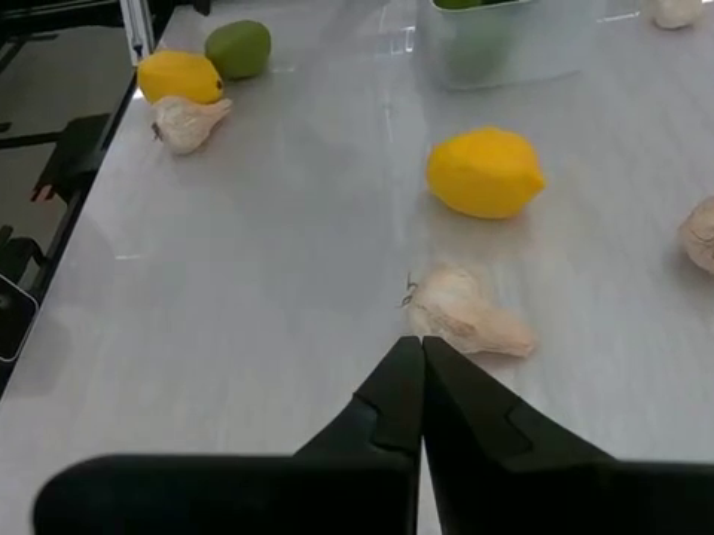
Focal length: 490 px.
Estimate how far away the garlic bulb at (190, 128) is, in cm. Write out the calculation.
True size ≈ 3.4 cm
Endpoints: (190, 151), (192, 103)
Size in pixels = √((192 − 190)² + (151 − 103)²) = 48 px
Distance from the camera = focal length × true size ÷ size in pixels = 490 × 3.4 ÷ 48 = 34.7 cm
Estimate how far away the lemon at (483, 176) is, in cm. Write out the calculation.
True size ≈ 6.2 cm
Endpoints: (433, 193), (537, 158)
Size in pixels = √((537 − 433)² + (193 − 158)²) = 110 px
Distance from the camera = focal length × true size ÷ size in pixels = 490 × 6.2 ÷ 110 = 27.6 cm
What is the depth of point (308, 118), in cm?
37.9
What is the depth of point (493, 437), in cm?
6.3
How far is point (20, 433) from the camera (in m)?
0.242
